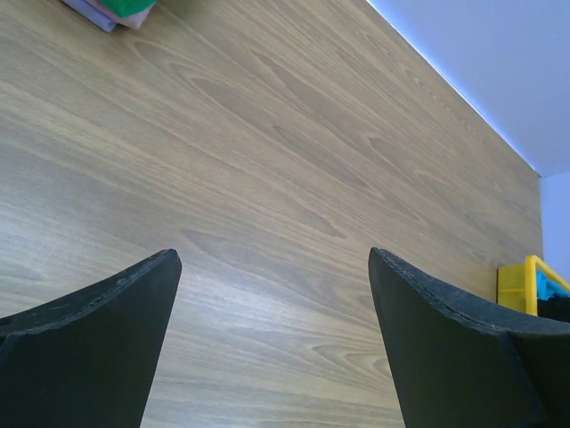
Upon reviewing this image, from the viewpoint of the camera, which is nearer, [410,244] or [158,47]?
[158,47]

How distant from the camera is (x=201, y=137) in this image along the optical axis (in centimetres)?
32.9

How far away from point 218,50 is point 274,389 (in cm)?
34.0

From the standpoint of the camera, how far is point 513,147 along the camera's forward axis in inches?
29.93

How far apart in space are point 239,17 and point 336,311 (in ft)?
1.125

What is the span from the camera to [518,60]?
581mm

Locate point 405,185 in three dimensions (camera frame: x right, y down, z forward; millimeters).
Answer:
(170, -48, 501)

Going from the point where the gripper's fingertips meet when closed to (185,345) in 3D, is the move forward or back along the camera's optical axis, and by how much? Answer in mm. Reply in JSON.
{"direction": "forward", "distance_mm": 133}

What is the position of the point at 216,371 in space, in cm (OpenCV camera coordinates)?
(-6.0, 12.9, 29.3)

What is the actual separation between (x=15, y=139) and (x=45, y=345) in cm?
24.1

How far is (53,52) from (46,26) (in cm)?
2.1

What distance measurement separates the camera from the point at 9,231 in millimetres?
232

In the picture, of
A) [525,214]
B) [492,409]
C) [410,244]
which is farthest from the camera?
[525,214]

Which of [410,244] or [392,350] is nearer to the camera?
[392,350]

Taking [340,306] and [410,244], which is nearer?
[340,306]

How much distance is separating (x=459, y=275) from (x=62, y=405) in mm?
559

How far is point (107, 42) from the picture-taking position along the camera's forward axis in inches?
11.63

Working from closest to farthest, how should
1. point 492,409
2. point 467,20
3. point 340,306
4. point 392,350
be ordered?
point 492,409, point 392,350, point 340,306, point 467,20

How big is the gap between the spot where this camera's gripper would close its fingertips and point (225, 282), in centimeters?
17.6

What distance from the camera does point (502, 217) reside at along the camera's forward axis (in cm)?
66.4

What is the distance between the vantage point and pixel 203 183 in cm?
32.1

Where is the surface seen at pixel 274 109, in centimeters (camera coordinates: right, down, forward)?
(-1.4, -12.2, 38.7)

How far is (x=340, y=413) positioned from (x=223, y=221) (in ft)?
0.757

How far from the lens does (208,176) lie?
325mm

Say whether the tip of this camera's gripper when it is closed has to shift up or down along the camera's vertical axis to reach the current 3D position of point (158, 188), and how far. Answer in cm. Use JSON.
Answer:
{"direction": "up", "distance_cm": 4.2}

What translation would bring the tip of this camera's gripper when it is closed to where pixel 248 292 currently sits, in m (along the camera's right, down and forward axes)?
(-0.031, 0.052, 0.175)

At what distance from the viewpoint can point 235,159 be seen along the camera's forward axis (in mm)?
346
